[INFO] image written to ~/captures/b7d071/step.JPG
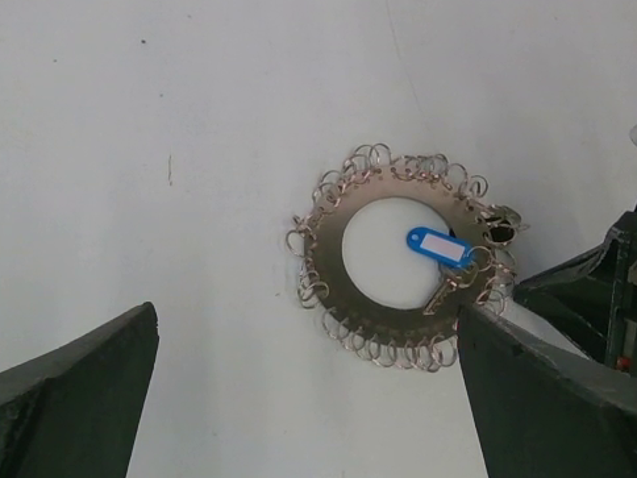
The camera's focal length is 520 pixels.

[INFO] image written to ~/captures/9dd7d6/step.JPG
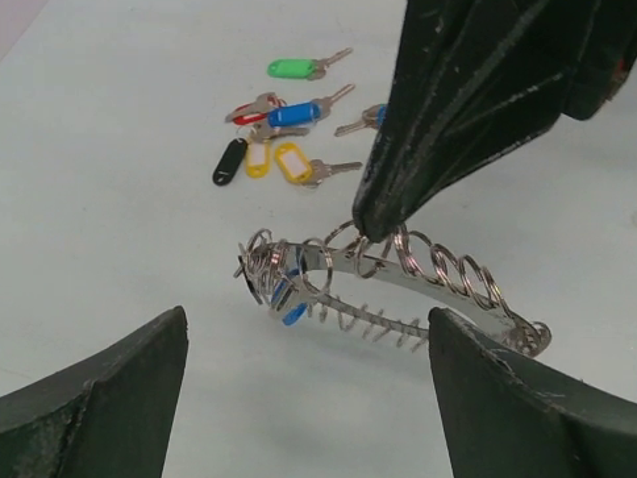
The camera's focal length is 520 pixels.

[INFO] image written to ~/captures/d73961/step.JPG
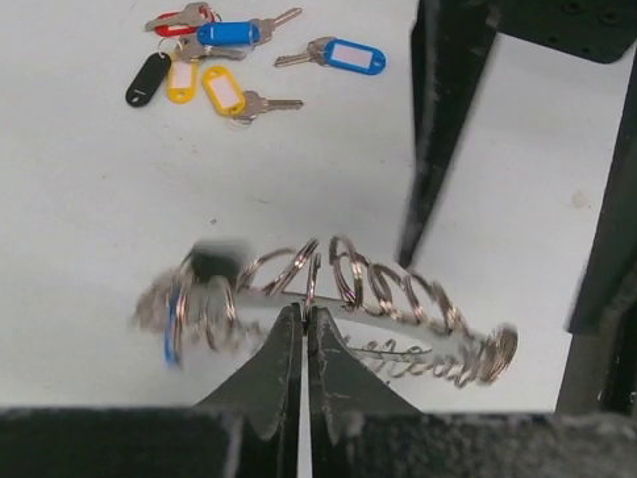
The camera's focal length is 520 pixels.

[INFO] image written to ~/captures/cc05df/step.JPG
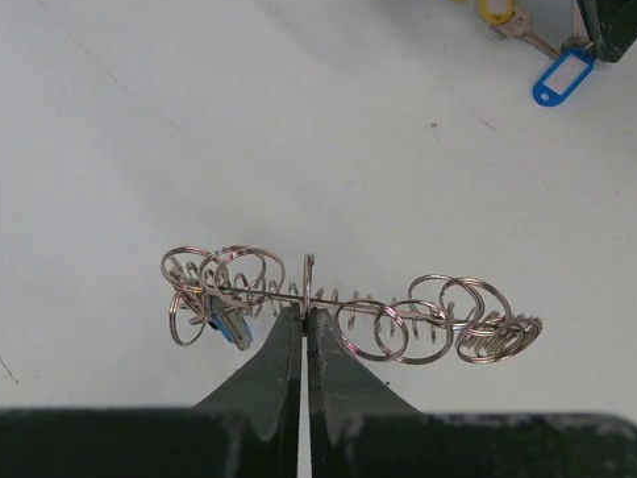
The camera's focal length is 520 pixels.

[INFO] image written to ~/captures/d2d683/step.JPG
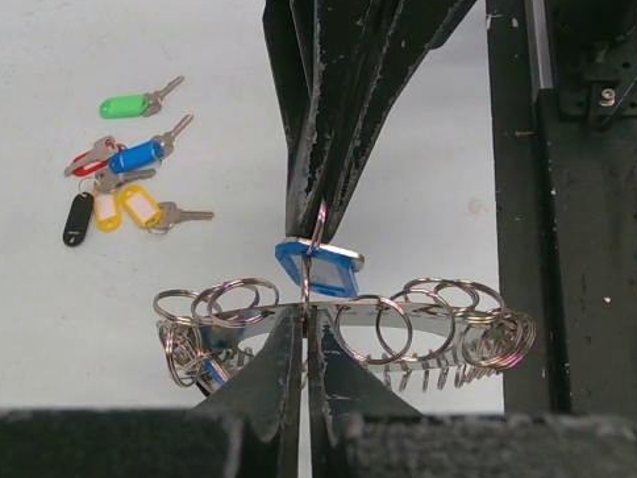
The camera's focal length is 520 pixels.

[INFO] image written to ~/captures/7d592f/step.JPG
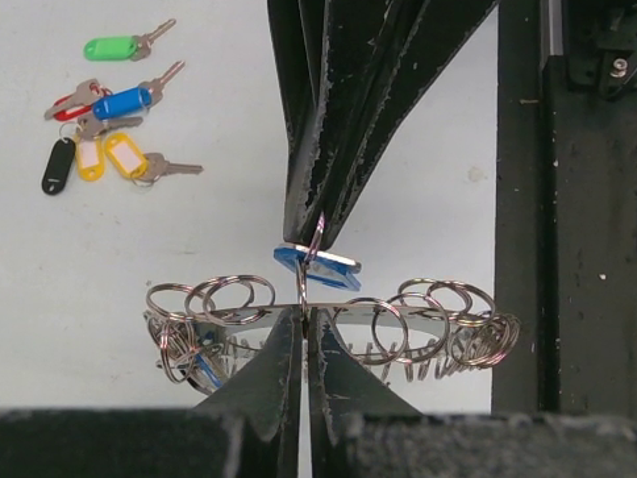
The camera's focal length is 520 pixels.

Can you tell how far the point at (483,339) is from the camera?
About 7.0 inches
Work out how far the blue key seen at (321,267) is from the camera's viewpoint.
About 5.9 inches
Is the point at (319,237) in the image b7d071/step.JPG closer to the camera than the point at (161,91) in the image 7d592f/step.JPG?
Yes
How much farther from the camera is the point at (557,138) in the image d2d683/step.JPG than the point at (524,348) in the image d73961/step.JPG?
3.7 inches
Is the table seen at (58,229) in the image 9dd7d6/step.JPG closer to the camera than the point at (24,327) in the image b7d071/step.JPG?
No
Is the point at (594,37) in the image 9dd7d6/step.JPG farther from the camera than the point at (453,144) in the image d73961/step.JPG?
Yes
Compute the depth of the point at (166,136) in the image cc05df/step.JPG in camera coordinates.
About 14.8 inches
